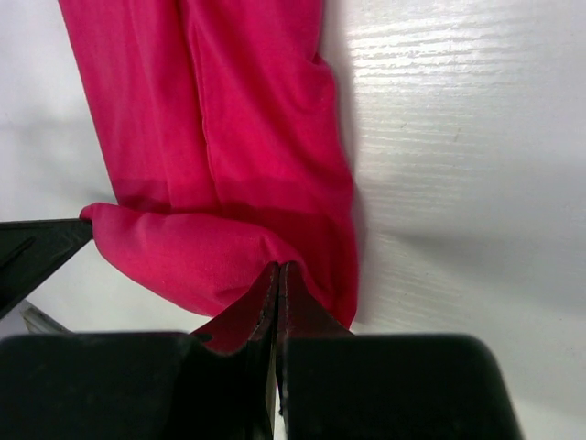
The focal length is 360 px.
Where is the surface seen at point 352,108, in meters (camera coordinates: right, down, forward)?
(0.024, -0.047, 0.150)

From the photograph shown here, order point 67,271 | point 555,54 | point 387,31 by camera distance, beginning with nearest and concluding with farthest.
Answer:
point 555,54, point 387,31, point 67,271

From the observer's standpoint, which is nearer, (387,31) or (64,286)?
(387,31)

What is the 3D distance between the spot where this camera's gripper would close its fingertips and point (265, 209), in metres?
0.04

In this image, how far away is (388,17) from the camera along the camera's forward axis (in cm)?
13.0

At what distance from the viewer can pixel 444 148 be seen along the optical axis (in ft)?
0.44

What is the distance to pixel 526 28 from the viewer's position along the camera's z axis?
108 millimetres

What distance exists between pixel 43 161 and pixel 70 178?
5.6 centimetres

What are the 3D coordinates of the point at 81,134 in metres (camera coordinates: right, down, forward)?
(-0.181, -0.075, 0.303)

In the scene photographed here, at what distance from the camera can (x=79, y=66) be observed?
25.8 centimetres

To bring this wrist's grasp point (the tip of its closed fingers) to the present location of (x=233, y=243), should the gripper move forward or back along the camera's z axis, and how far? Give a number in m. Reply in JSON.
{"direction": "forward", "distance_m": 0.026}

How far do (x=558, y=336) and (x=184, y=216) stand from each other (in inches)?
7.06

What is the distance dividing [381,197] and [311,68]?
0.06 m

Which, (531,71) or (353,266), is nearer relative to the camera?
(531,71)

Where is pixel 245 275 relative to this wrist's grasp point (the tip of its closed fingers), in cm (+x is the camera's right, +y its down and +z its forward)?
(-1.8, 0.6, 2.3)

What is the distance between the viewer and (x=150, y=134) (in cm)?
22.9

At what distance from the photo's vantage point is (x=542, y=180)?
0.390 ft

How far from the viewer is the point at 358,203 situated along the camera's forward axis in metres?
0.16

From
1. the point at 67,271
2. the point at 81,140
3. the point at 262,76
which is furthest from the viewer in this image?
the point at 67,271

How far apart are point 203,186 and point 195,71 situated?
0.201 ft

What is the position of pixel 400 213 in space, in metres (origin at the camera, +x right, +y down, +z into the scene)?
(0.045, -0.004, 0.153)

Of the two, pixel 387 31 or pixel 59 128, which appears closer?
pixel 387 31

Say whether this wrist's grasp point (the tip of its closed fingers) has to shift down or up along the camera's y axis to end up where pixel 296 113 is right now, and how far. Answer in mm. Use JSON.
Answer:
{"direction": "up", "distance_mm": 66}

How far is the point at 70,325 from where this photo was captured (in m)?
0.52

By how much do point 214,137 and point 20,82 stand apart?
0.917 feet

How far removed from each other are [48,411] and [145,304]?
0.34 m

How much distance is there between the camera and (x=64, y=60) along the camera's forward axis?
279 mm
